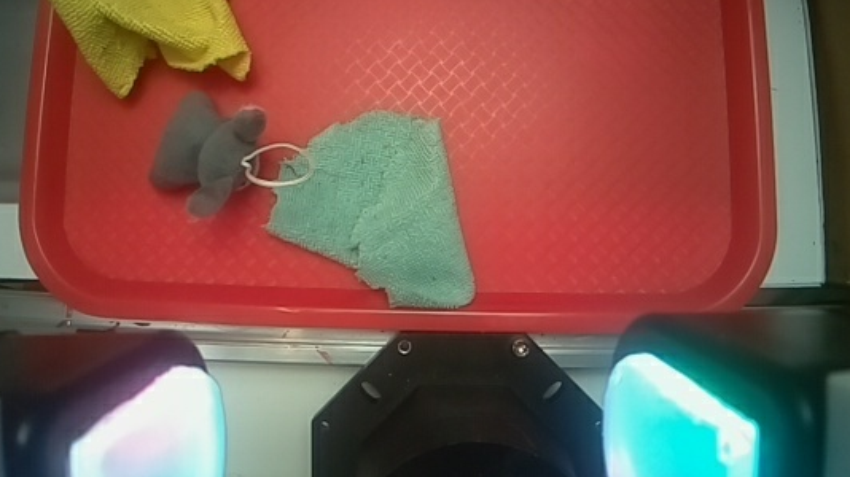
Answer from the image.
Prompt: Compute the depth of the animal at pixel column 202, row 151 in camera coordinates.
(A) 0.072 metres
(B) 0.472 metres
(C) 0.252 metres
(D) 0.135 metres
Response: C

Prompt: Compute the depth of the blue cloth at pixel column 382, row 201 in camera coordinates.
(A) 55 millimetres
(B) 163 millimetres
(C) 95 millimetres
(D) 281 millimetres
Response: D

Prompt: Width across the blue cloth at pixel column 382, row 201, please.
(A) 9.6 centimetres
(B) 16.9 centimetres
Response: A

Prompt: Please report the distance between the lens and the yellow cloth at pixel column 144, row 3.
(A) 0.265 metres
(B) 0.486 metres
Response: A

